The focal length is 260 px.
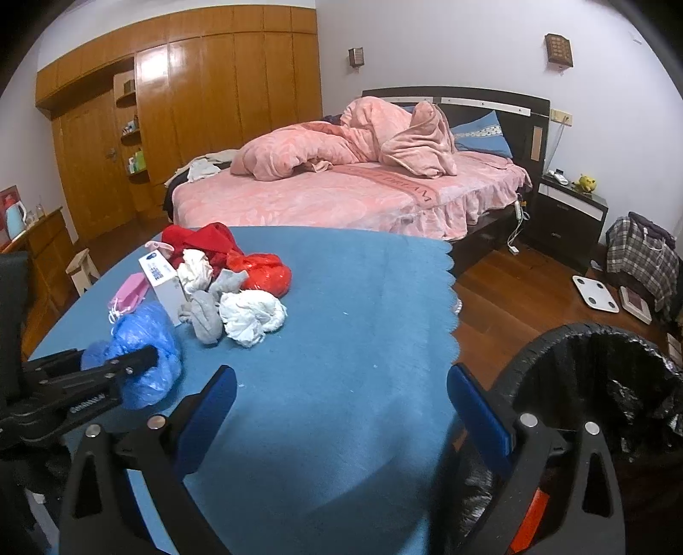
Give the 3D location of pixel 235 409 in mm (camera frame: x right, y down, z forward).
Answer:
(-80, 89, 172)

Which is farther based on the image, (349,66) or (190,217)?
(349,66)

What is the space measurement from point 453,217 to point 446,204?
0.067m

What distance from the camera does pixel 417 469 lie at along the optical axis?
13.5 centimetres

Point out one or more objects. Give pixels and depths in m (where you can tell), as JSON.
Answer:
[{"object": "grey sock", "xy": [205, 316], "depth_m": 0.205}, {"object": "white scale", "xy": [596, 295]}, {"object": "plaid bag", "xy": [640, 256]}, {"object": "red plastic bag", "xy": [261, 273], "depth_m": 0.257}, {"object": "pink bed", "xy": [342, 192], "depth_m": 0.750}, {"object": "nightstand", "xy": [568, 218]}]

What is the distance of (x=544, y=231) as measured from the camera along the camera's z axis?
1247 mm

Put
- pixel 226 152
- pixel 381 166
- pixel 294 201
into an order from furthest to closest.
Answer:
pixel 226 152 > pixel 381 166 > pixel 294 201

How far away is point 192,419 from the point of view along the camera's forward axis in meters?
0.066

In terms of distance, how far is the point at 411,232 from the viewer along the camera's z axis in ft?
2.597

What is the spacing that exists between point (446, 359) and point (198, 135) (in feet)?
10.539

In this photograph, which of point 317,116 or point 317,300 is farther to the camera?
point 317,116

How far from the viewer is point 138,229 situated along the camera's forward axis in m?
2.270

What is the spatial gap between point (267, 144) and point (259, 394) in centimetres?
98.3

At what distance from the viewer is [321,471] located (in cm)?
13.6

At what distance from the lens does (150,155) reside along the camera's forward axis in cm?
199.4

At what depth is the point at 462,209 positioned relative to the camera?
918mm

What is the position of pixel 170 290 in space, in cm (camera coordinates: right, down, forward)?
(-17.4, -0.1, 22.6)

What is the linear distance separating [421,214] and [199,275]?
0.709 metres
